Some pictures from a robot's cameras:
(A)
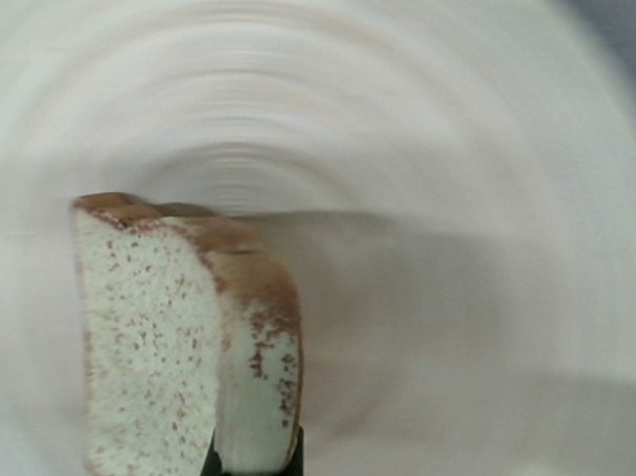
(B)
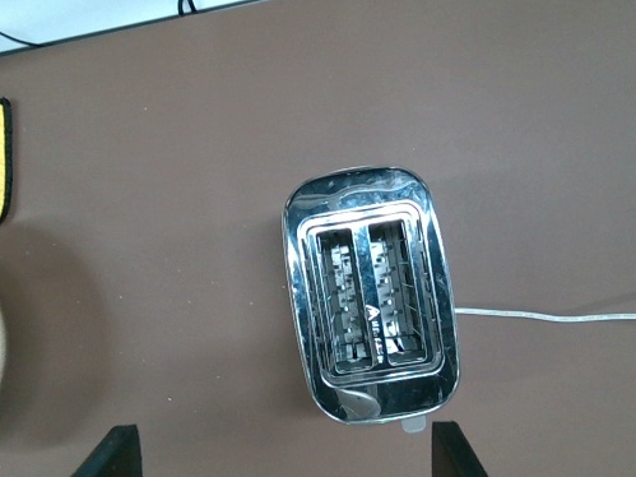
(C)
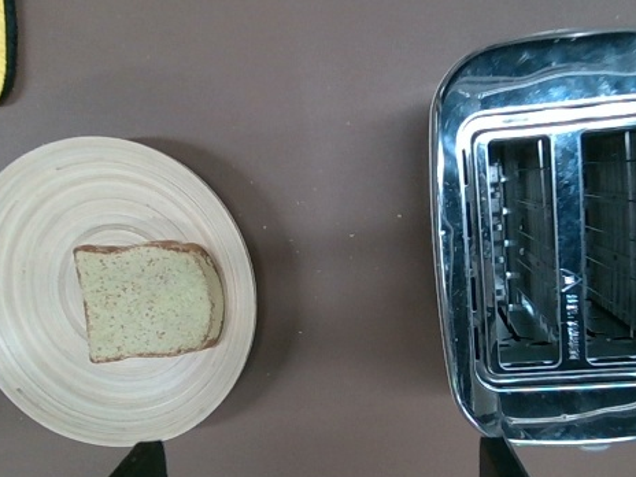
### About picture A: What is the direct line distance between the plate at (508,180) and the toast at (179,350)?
12.8 cm

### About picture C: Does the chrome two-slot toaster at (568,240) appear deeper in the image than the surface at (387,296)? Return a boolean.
false

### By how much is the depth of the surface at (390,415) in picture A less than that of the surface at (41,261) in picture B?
44.2 cm

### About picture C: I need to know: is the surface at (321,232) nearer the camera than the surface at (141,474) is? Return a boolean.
false

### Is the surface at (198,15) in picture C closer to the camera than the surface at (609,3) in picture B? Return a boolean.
true

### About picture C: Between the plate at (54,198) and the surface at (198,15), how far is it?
22.3 cm

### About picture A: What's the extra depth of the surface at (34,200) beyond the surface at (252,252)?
9.7 cm

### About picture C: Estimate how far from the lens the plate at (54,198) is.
53.2 cm

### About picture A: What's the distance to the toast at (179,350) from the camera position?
16.7 cm

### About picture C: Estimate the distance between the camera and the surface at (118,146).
50.5 cm

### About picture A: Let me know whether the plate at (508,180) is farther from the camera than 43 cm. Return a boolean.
false

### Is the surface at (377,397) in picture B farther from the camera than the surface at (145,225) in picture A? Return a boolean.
true

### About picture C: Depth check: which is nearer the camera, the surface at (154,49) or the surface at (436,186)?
the surface at (436,186)

